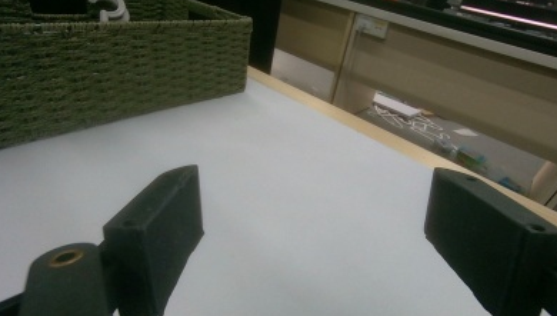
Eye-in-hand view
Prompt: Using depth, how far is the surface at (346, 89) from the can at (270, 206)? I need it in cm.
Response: I don't see any can in this image.

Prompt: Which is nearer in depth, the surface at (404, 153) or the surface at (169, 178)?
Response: The surface at (169, 178) is closer to the camera.

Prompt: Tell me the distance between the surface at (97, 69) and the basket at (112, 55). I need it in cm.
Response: ~2cm

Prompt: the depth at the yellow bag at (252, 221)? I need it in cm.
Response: I can't find the yellow bag in this picture.

